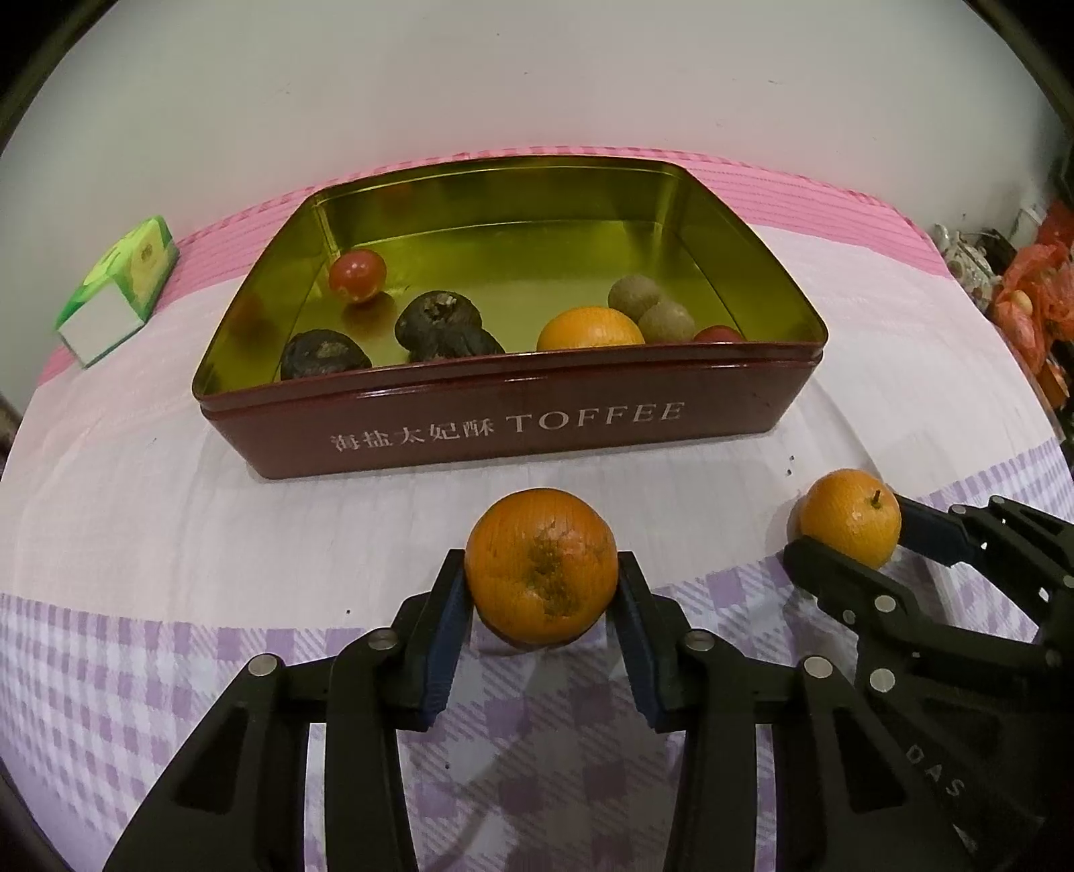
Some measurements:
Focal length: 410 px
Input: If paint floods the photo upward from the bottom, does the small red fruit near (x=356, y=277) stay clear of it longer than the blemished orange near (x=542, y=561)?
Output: yes
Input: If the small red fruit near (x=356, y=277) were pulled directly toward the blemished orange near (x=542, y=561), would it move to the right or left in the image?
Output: right
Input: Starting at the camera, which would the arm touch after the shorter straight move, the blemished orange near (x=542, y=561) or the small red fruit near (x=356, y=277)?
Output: the blemished orange
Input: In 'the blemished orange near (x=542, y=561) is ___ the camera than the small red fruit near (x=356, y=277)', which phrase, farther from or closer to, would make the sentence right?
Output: closer to
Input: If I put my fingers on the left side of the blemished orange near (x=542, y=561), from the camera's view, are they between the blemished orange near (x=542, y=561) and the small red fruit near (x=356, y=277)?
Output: yes
